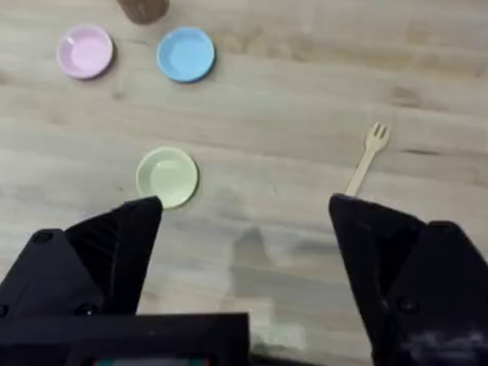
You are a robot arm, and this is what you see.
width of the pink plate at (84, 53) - 81 mm
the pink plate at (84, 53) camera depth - 521 mm
